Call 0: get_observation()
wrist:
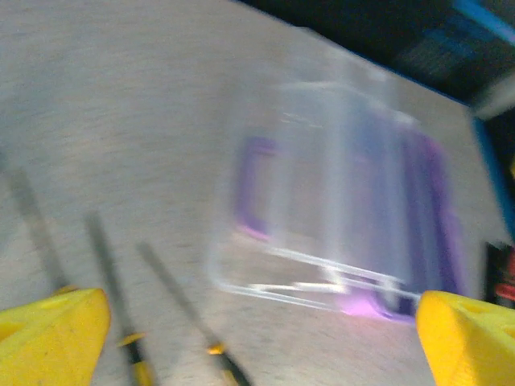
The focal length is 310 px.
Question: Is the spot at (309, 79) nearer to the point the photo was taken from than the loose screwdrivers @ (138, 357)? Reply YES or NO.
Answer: NO

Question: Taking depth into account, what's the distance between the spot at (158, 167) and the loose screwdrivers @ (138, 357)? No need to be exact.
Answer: Best guess: 7in.

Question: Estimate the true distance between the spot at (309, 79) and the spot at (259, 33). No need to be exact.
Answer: About 4in, straight-line.

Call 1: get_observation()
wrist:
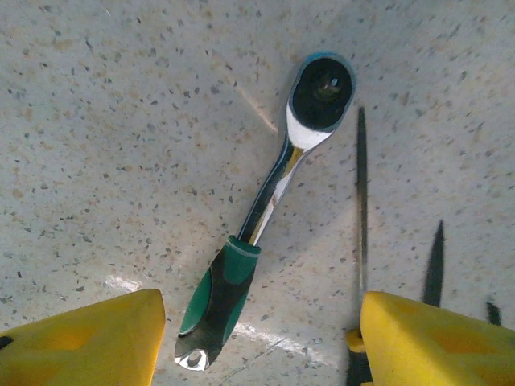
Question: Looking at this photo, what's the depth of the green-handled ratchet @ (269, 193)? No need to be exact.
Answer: Around 6in.

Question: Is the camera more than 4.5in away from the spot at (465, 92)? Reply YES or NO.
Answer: YES

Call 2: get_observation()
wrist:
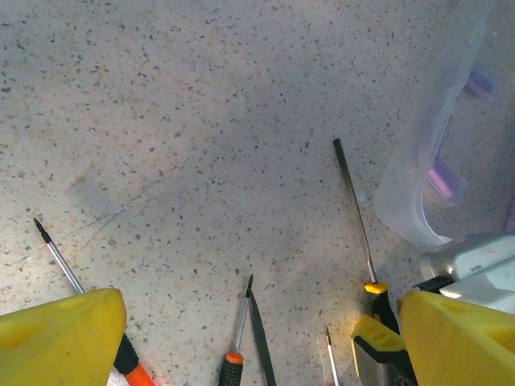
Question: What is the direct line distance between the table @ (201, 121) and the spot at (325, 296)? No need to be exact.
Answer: It's about 6in.

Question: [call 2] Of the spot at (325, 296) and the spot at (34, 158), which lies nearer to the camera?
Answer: The spot at (34, 158) sits closer.

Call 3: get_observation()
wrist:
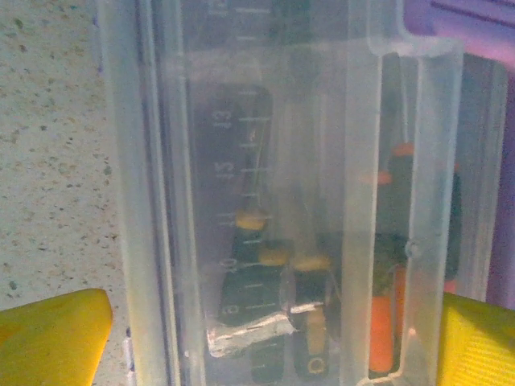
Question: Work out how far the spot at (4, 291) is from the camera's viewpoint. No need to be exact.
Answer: 7in or so.

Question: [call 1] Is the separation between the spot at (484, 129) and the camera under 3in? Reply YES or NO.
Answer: NO

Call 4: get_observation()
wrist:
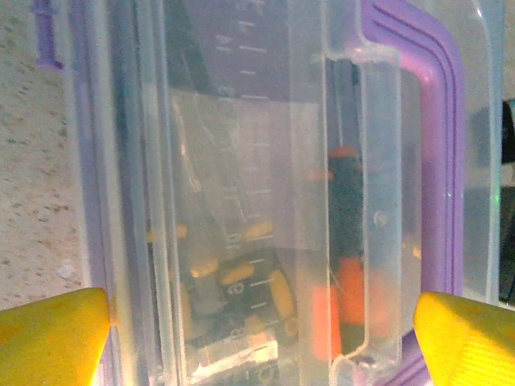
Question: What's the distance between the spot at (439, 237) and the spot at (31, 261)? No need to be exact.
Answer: They're about 8in apart.

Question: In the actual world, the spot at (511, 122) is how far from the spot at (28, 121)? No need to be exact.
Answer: 12in or so.

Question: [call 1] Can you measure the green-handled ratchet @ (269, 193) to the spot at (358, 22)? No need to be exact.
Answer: It comes to 3in.

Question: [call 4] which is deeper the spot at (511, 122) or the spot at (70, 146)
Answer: It would be the spot at (511, 122).

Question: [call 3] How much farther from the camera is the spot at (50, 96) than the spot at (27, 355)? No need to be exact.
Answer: 4in behind.

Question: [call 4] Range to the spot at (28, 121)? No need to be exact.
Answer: That's 6in.

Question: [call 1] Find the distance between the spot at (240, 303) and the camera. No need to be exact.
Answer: Roughly 6in.

